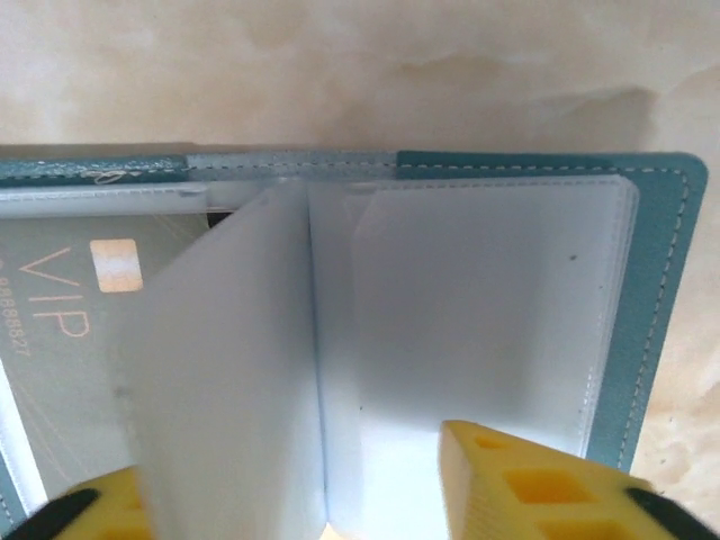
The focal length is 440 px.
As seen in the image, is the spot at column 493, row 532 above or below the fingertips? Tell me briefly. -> In the image, the spot at column 493, row 532 is below the fingertips.
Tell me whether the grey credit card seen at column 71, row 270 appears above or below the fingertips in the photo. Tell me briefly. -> In the photo, the grey credit card seen at column 71, row 270 is above the fingertips.
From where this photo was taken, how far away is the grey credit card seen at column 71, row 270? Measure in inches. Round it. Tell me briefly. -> Estimated at 3 in.
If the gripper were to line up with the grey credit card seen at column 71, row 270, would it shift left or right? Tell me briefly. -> Confirmed: left.
